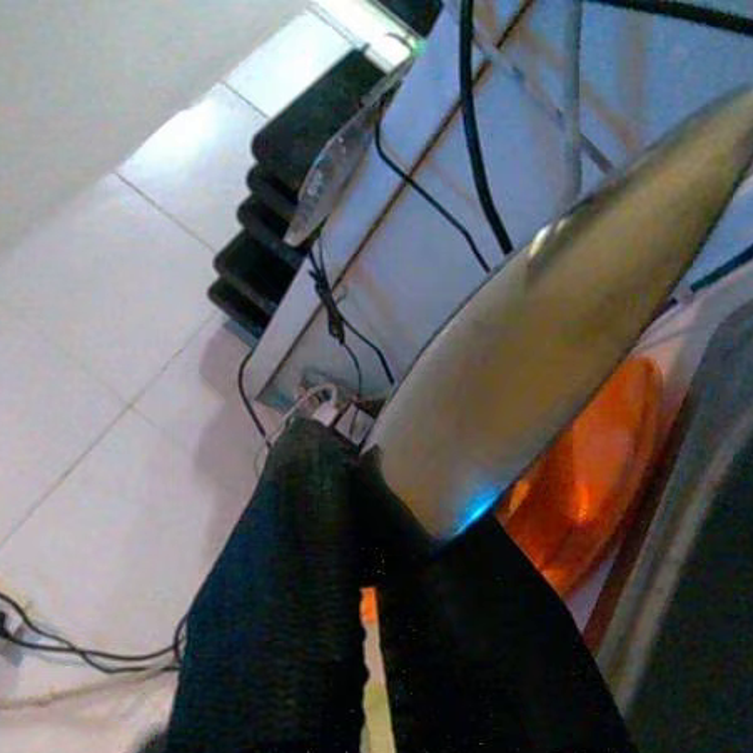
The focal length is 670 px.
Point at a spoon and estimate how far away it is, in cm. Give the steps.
Pixel: (556, 319)
Edges: (526, 246), (634, 346)
Size in the image = √((634 - 526)² + (346 - 246)²) = 147 px
Actual size ≈ 1.5 cm
Distance from the camera = focal length · actual size / size in the image = 670 · 1.5 / 147 = 6.8 cm
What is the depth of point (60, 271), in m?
0.962
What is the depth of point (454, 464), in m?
0.069
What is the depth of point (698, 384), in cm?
35.6
